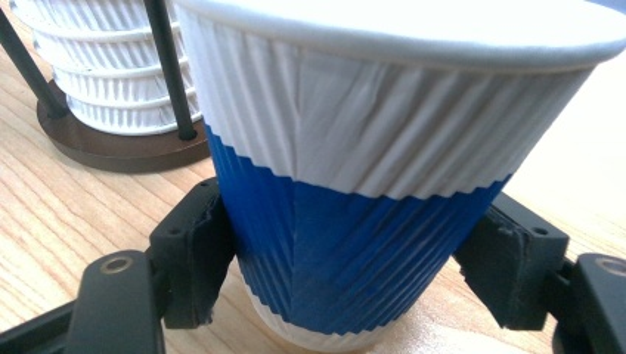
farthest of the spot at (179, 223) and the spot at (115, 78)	The spot at (115, 78).
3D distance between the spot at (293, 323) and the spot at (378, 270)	2.9 cm.
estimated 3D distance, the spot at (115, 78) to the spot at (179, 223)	8.9 cm.
